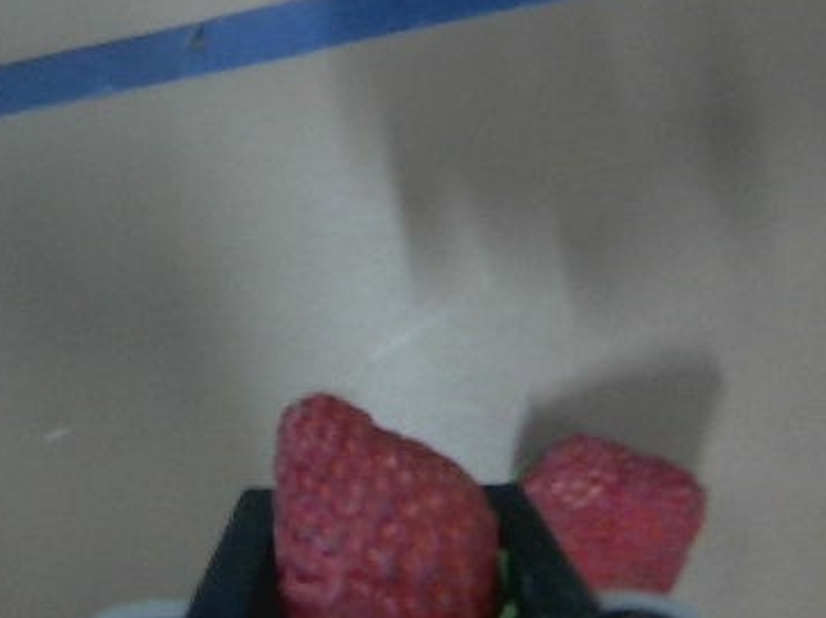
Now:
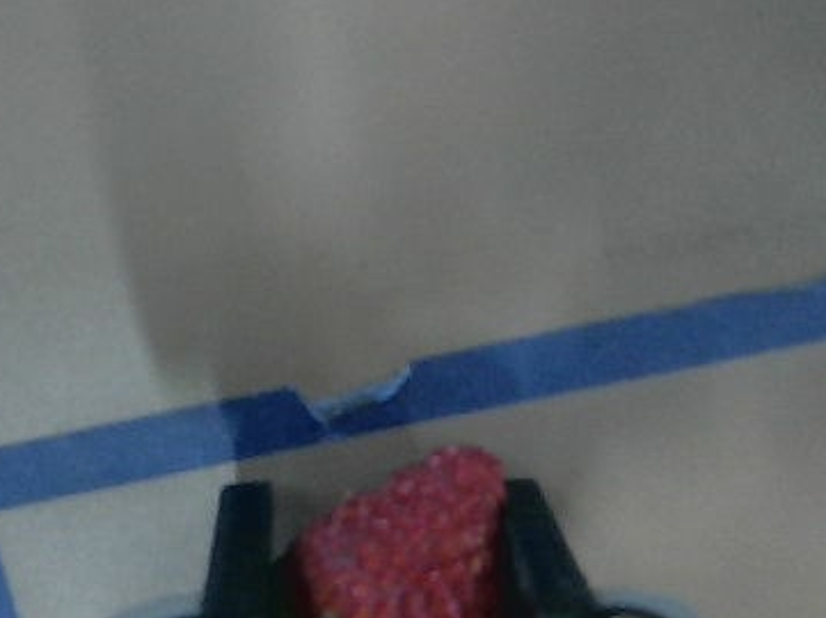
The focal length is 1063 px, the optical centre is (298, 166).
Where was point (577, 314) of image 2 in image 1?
out of view
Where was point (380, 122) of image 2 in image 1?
out of view
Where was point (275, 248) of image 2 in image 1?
out of view
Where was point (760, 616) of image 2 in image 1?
out of view
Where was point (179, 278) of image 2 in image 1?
out of view
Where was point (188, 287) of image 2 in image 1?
out of view
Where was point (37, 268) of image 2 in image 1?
out of view
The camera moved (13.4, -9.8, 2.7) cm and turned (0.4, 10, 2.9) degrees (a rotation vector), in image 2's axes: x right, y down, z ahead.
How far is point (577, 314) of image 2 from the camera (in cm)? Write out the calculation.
Same point in image 1: out of view, so can't triangulate
Estimated depth ~ 15.1 cm
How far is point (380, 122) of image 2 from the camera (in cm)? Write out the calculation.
Same point in image 1: out of view, so can't triangulate
Estimated depth ~ 14.4 cm
